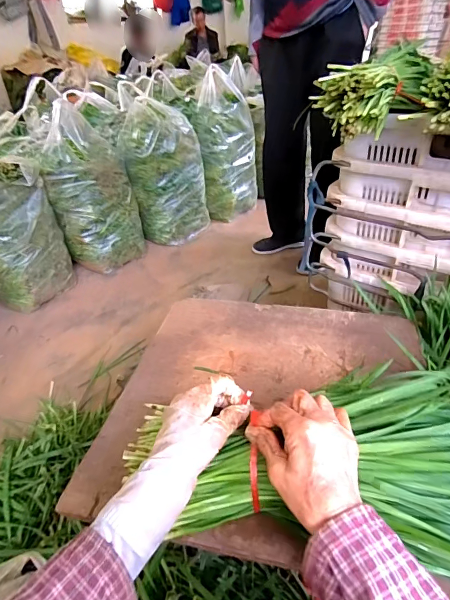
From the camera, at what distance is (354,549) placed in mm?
270

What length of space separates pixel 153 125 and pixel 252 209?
637 mm

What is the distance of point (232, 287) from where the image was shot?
46.83 inches

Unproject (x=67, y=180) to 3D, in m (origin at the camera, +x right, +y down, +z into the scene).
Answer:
(-0.548, -0.417, 1.319)

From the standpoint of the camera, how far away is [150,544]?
0.32m

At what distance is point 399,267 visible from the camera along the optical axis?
755 millimetres

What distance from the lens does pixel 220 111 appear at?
5.252ft

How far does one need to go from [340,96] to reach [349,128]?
0.151ft

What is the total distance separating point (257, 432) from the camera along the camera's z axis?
37.0cm

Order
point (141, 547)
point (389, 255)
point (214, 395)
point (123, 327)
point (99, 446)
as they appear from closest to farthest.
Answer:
point (141, 547), point (214, 395), point (99, 446), point (389, 255), point (123, 327)

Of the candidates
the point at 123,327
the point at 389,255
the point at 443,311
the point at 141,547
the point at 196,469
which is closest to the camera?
the point at 141,547

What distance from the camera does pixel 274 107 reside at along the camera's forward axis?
1260 millimetres

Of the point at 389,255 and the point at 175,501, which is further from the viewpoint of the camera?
the point at 389,255

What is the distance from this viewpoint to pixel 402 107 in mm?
646

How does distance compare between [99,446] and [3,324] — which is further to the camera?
[3,324]

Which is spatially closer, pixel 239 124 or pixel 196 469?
pixel 196 469

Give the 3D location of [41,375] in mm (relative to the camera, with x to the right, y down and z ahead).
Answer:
(-526, 218, 1087)

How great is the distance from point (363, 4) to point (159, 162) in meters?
0.83

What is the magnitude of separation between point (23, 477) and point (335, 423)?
0.60 metres

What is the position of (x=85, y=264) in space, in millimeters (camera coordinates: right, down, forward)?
(-548, -140, 1482)

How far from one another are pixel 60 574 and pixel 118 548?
0.04 metres

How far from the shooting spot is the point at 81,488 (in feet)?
1.45

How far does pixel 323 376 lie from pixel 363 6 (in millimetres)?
978
